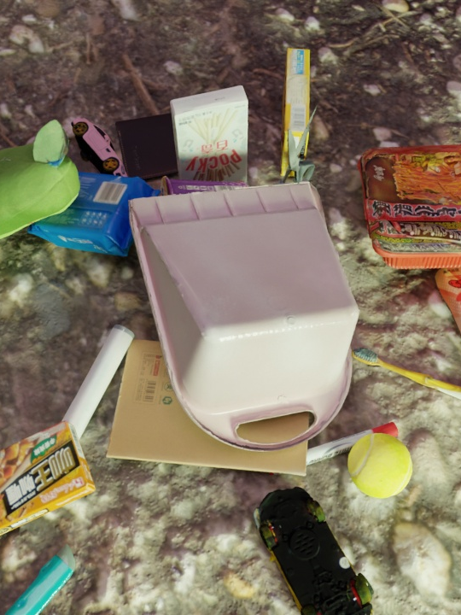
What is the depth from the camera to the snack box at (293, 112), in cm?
99.8
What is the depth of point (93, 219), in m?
0.904
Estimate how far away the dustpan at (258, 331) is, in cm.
83.8
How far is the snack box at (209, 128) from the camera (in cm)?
92.8
